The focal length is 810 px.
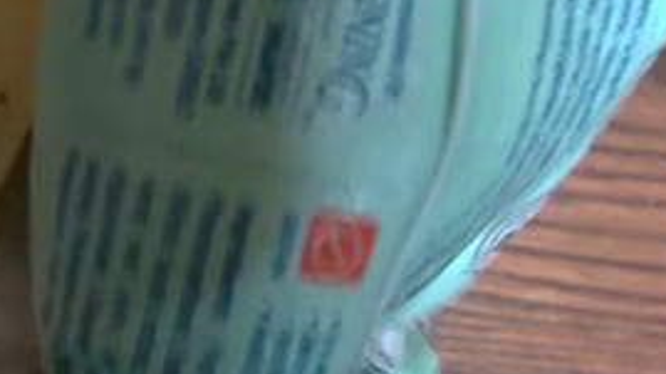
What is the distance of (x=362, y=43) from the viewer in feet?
0.222

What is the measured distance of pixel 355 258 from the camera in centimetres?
7.2

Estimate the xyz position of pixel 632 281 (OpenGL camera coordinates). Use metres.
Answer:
(0.052, -0.016, -0.157)

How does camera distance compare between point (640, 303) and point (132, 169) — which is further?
point (640, 303)

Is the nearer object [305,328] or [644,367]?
[305,328]

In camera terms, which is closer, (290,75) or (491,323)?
(290,75)

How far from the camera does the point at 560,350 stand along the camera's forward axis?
16.1cm

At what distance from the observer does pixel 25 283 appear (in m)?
0.093

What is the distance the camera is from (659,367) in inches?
6.54

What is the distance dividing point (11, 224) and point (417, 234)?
0.047 m

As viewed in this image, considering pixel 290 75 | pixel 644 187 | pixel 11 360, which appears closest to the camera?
pixel 290 75

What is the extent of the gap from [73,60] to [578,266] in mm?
112

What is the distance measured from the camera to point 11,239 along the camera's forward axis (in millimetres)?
91

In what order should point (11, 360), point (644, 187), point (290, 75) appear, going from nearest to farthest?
point (290, 75) < point (11, 360) < point (644, 187)

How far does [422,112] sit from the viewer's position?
7.2 cm

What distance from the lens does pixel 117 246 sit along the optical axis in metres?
0.067

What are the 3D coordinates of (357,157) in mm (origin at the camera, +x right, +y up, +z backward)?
(2, 3, -70)

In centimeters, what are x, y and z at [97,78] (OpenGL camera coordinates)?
(-2.0, 0.9, -6.5)

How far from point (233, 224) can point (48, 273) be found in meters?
0.018

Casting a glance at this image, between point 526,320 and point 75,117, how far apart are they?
0.362ft

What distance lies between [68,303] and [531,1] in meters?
0.051

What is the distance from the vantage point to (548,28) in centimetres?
8.0

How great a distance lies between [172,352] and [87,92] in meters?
0.023
